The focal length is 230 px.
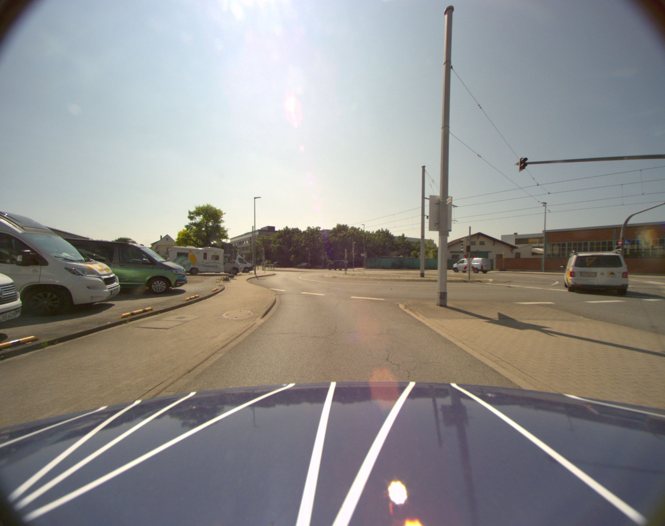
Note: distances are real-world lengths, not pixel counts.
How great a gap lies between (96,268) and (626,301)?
817 inches

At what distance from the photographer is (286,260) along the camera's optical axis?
249ft

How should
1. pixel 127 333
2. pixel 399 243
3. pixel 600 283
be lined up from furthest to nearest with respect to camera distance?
pixel 399 243, pixel 600 283, pixel 127 333

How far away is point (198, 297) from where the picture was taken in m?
9.98

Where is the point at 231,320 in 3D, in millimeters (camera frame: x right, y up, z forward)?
(-2951, -1579, 6702)

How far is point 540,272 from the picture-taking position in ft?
104

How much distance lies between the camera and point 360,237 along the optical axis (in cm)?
6414

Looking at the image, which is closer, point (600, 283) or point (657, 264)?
point (600, 283)

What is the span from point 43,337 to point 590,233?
45.5 meters

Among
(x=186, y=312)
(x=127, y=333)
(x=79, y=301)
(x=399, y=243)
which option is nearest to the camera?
(x=127, y=333)

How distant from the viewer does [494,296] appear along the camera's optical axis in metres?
12.1

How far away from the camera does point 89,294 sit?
242 inches

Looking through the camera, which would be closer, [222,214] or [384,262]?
[384,262]

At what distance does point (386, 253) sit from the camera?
6651 centimetres

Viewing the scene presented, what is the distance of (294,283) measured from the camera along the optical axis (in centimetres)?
1754

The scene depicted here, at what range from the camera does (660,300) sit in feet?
36.8

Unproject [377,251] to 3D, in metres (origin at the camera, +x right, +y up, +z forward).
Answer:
(12.60, 3.97, 67.51)

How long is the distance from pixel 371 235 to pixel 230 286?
54.3 metres

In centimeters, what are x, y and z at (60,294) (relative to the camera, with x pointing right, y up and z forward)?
(-693, -74, 593)

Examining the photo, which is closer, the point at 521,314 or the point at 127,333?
the point at 127,333

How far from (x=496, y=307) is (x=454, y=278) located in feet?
57.4

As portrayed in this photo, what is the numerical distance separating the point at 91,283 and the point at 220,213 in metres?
50.6

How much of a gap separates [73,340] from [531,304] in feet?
47.0
